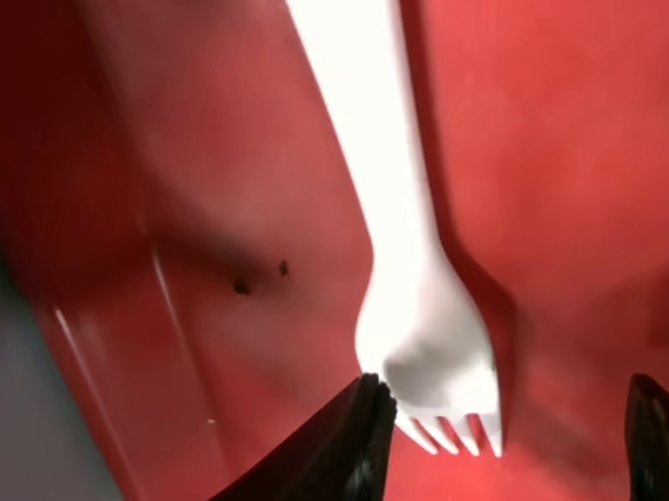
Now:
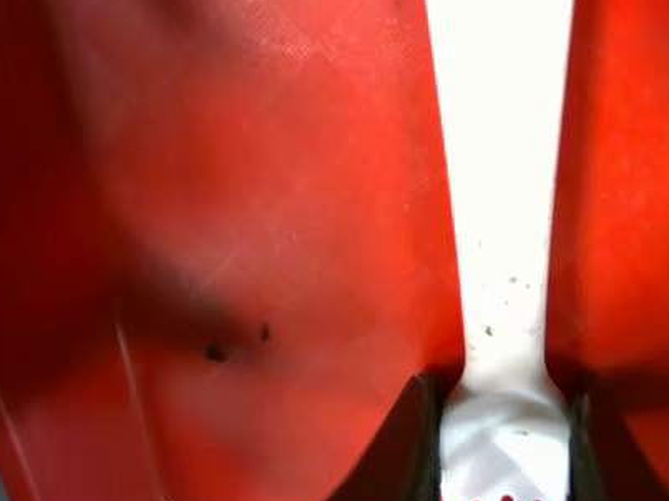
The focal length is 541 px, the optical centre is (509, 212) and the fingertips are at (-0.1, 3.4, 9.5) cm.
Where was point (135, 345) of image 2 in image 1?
[174, 285]
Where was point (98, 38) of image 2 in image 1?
[117, 4]
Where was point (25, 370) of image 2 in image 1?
[86, 306]
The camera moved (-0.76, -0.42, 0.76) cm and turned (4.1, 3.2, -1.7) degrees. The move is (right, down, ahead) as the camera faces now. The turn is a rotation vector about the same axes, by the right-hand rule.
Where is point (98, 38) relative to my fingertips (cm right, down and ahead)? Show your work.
In image 1: (117, 4)
Lens distortion: small
With the camera's turn undone = (117, 4) rotated by (-4.1, -3.2, 1.7) degrees = (86, 27)
Disparity in x = 86 - 98 = -12 px
Pixels from centre = 86 - 509 = -423 px
Depth = (focal length · move right - pixels from centre · move ahead) / disparity = (541 · (-0.76) - (-423) · 0.76) / (-12) = (-411.16 - (-321.48)) / (-12) = -89.68 / (-12) = 7.5 cm
Right of the camera = (x - centre x) · depth / focal length = (98 - 509) · 7.5 / 541 = -5.7 cm
Down from the camera = (y - centre y) · depth / focal length = (38 - 212) · 7.5 / 541 = -2.4 cm
From the fingertips = (right, down, depth) - fingertips = (-5.7, -2.4, 7.5) - (-0.1, 3.4, 9.5) = (-5.6, -5.8, -2.0) cm
Is that point where the fingertips would close? no
